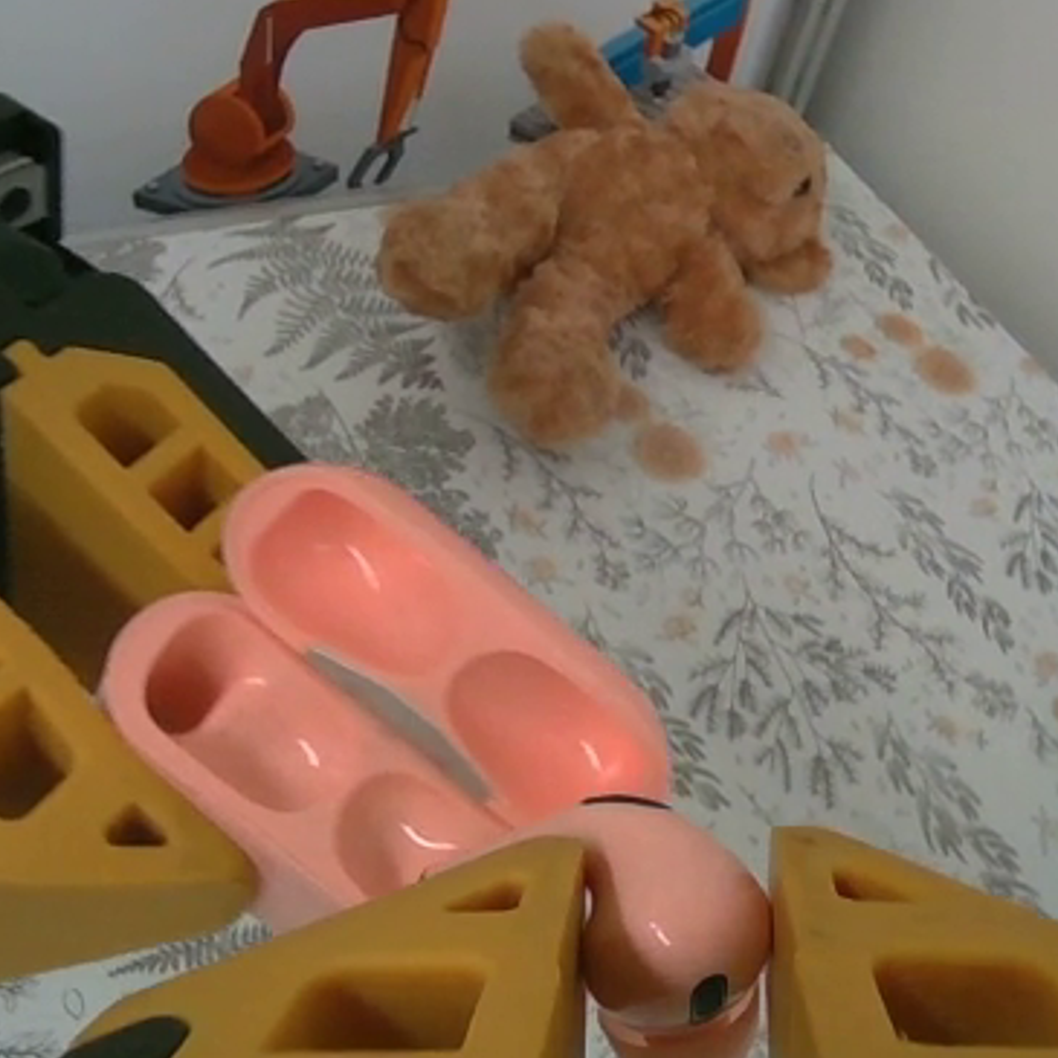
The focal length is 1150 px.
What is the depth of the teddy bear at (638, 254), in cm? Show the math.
Real size ≈ 17.0 cm
Edge pixels: (519, 147), (755, 358)
Size in the image = √((755 − 519)² + (358 − 147)²) = 317 px
Depth = focal length × real size / size in the image = 1150 × 17.0 / 317 = 61.7 cm
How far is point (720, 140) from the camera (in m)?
0.65
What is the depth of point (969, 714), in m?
0.53
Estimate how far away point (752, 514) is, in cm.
58.5
